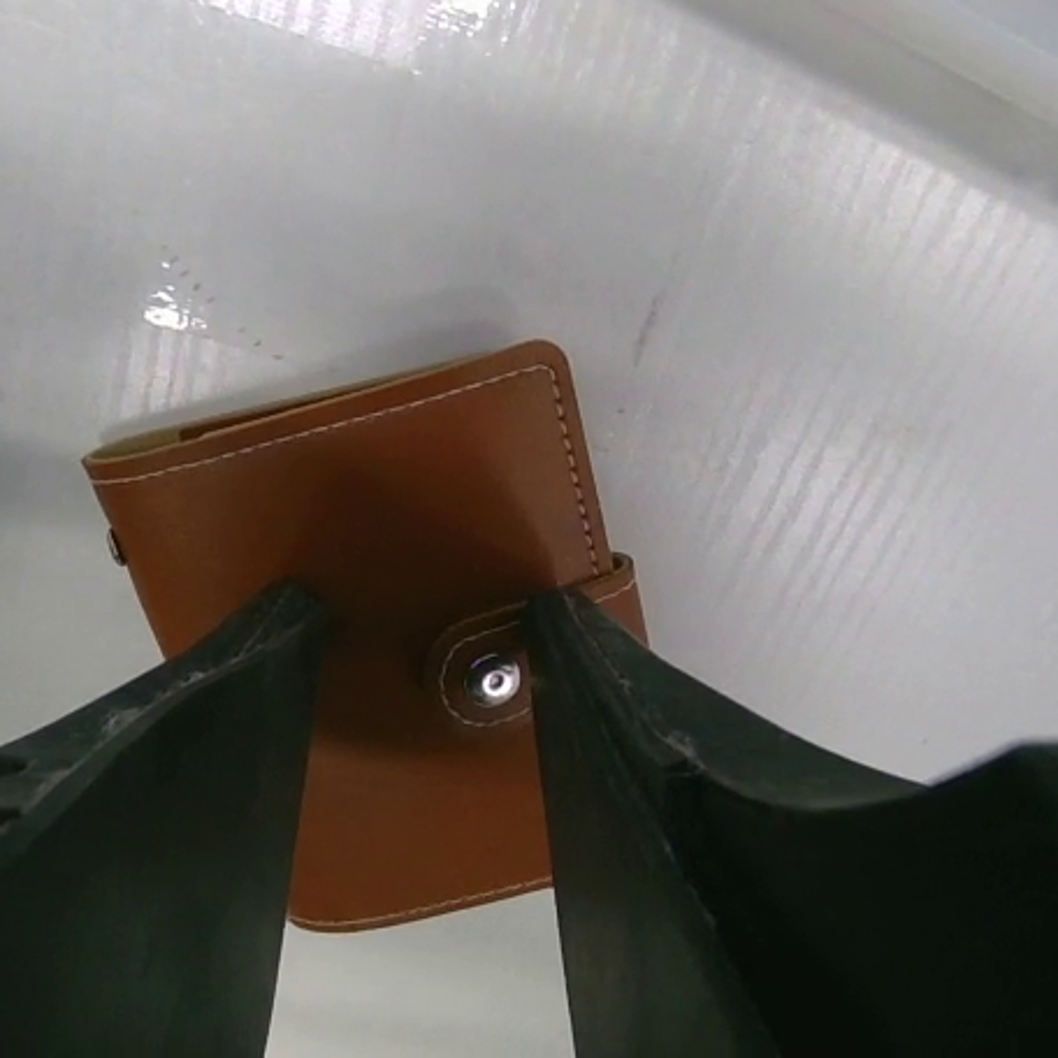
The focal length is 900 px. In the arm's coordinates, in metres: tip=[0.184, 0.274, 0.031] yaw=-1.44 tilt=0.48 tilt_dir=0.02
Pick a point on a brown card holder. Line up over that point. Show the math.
Brown card holder: pixel (428, 499)
Going straight down, the gripper lands at: (431, 612)
Gap right in the picture ≈ 0.000 m
Gap up in the picture ≈ 0.019 m
Picture right, in the arm's axes = (cos(yaw), sin(yaw)) = (cos(-1.44), sin(-1.44)) = (0.130, -0.991)
Picture up, in the arm's axes = (-sin(yaw), cos(yaw)) = (0.991, 0.130)
Move = gap right · picture right + gap up · picture up = 0.000 · (0.130, -0.991) + 0.019 · (0.991, 0.130) = (0.019, 0.002) m
Target = tip + move = (0.184, 0.274) + (0.019, 0.002) = (0.203, 0.276) m
Length of the move = √(0.019² + 0.002²) = 0.019 m
Lined up before the move (within 0.02 m)? 0.019 < 0.02, so yes
